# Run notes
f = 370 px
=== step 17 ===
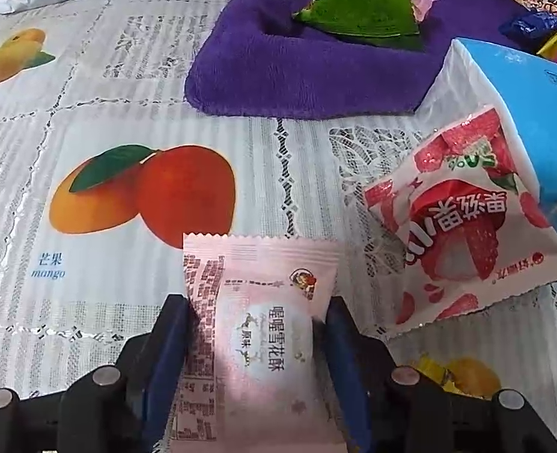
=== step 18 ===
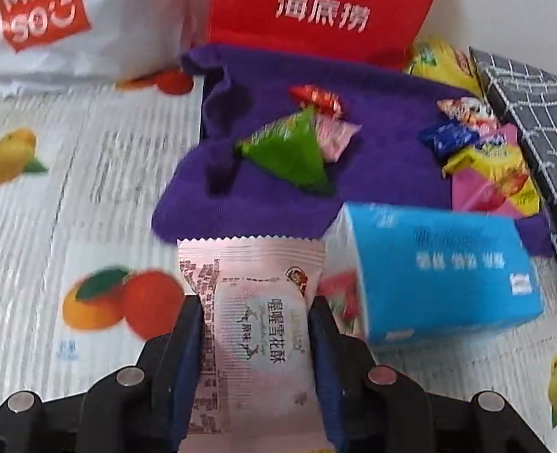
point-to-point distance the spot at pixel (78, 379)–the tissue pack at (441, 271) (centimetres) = 23.0
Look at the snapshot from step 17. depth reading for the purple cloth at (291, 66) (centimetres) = 15.5
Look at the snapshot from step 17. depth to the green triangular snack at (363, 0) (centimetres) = 16.8
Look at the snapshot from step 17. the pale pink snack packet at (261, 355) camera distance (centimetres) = 10.2
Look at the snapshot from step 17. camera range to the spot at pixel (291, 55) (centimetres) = 15.1
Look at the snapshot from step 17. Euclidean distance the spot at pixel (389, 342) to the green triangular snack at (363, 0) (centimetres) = 16.8
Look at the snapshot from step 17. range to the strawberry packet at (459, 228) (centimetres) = 10.9
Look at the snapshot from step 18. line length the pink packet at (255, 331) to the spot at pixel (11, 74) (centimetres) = 35.8
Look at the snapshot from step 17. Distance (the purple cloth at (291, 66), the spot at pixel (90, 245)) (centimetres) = 11.5
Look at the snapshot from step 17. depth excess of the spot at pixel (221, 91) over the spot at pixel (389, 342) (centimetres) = 4.1
